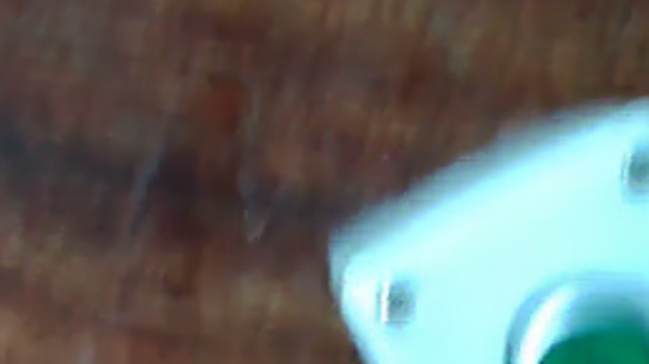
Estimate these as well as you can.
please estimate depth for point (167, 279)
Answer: 29.0 centimeters, roughly.
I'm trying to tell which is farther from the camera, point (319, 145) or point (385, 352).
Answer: That's point (319, 145).
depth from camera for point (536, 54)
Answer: Roughly 28.6 centimeters from the viewpoint.
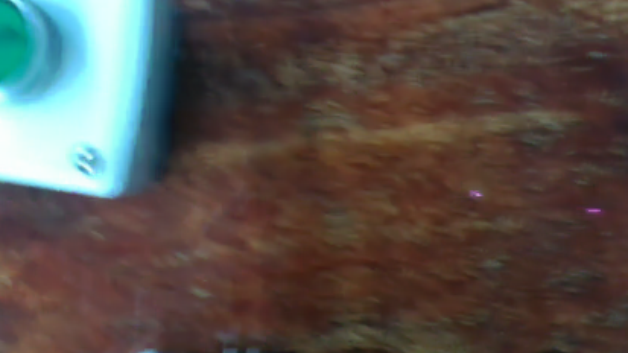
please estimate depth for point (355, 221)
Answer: 26.5 centimeters, roughly.
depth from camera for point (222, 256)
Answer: Roughly 26.1 centimeters from the viewpoint.
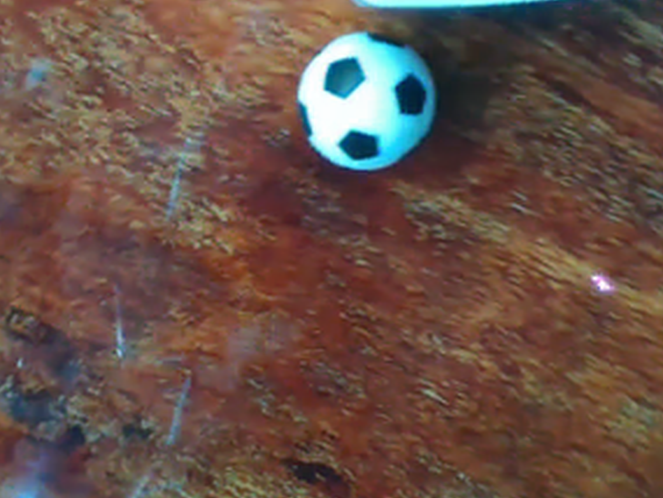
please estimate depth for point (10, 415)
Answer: 31.2 centimeters, roughly.
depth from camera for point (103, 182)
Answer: Roughly 29.7 centimeters from the viewpoint.
